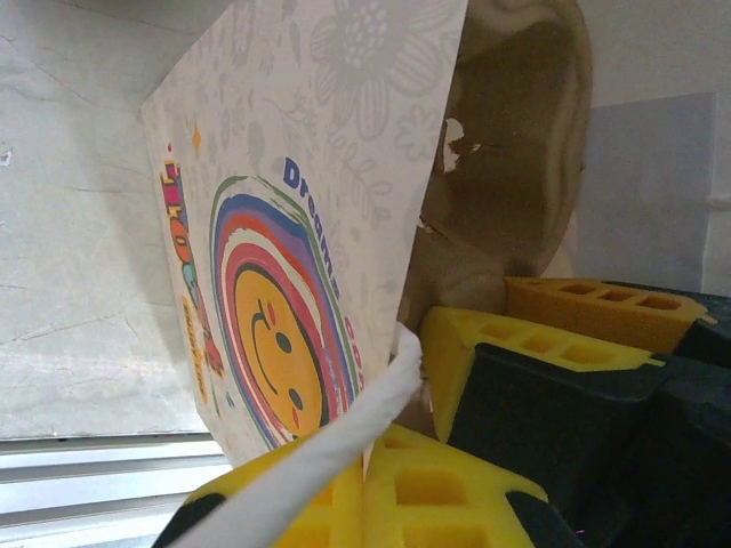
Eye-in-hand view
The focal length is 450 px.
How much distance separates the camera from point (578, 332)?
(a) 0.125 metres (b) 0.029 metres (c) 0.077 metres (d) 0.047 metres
a
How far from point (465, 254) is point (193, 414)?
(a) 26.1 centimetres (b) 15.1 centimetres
a
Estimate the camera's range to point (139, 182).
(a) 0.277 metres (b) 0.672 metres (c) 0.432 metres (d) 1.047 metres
a
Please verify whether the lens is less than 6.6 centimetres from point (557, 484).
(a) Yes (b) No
b
